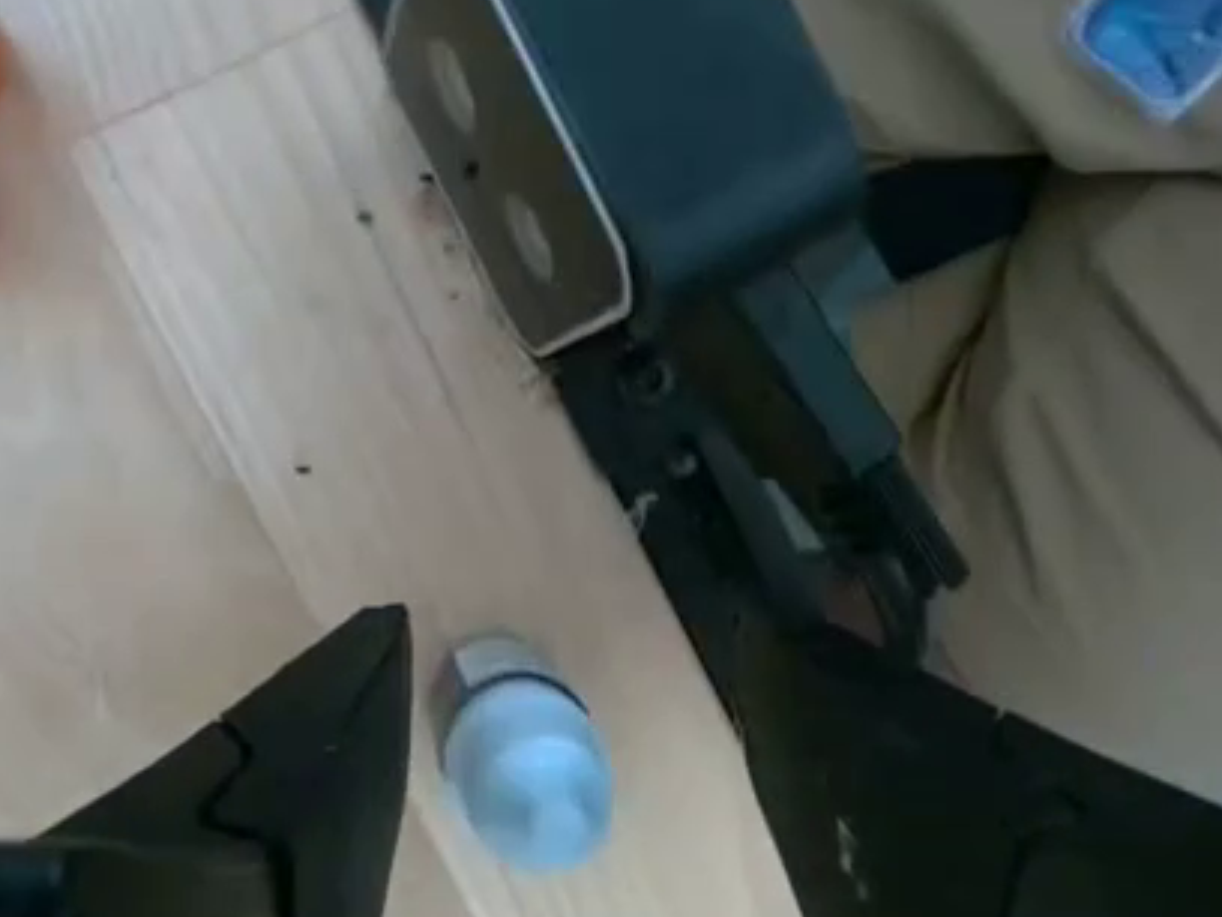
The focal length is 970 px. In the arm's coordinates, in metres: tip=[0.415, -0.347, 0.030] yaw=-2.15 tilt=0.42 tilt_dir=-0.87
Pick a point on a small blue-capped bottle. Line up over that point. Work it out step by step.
Small blue-capped bottle: pixel (522, 759)
Going straight down, the gripper lands at: (532, 603)
Offset right in the picture ≈ -0.008 m
Offset up in the picture ≈ -0.010 m
Picture right, in the arm's axes = (cos(yaw), sin(yaw)) = (cos(-2.15), sin(-2.15)) = (-0.547, -0.837)
Picture up, in the arm's axes = (-sin(yaw), cos(yaw)) = (0.837, -0.547)
Move = offset right × picture right + offset up × picture up = -0.008 × (-0.547, -0.837) + (-0.010) × (0.837, -0.547) = (-0.004, 0.012) m
New position = tip + move = (0.415, -0.347) + (-0.004, 0.012) = (0.411, -0.335) m
Length of the move = √((-0.004)² + 0.012²) = 0.013 m
Lined up before the move (within 0.02 m)? 0.013 < 0.02, so yes
